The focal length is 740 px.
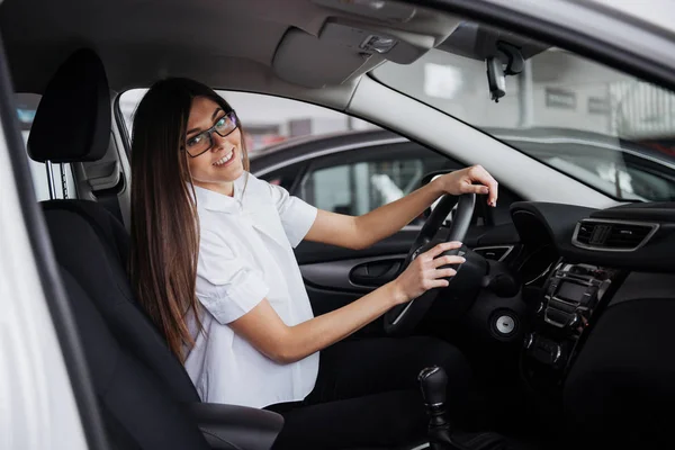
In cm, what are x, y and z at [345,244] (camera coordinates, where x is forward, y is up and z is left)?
(211, -6, -2)

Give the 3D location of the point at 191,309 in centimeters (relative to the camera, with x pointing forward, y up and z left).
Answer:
(158, -18, 31)

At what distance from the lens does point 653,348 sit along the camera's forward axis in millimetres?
1473

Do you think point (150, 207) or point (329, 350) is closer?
point (150, 207)

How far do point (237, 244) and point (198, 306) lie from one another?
16cm

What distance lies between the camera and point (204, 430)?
134 cm

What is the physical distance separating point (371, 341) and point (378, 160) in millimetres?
2231

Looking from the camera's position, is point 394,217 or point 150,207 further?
point 394,217

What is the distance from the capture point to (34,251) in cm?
82

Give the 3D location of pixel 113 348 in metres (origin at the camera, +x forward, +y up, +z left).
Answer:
(1.17, -0.20, 0.36)

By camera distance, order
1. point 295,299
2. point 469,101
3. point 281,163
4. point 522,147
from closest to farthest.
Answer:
point 295,299 → point 522,147 → point 281,163 → point 469,101

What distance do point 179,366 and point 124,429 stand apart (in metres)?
0.49

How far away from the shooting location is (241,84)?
91.5 inches

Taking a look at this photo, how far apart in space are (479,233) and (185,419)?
5.34ft

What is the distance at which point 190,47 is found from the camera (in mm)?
2039

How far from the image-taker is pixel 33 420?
2.53 ft

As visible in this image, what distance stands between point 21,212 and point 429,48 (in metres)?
1.14

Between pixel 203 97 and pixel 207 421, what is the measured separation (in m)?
0.74

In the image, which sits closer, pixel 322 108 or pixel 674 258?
pixel 674 258

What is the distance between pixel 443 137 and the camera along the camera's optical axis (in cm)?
232

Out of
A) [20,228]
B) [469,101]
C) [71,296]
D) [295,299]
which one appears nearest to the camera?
[20,228]

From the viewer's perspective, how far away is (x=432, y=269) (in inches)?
60.7

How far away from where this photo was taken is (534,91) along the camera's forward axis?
25.5ft
